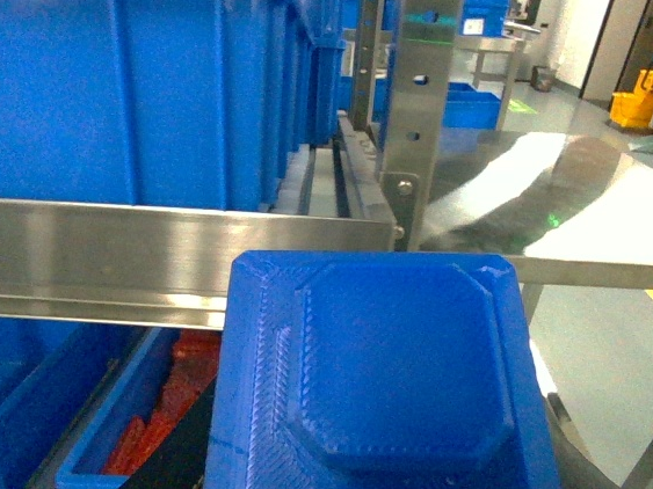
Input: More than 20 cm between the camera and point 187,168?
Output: Yes
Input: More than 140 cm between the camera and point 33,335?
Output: No
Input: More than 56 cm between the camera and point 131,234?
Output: No
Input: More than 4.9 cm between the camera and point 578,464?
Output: Yes
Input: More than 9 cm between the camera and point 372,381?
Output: No
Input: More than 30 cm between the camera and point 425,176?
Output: Yes
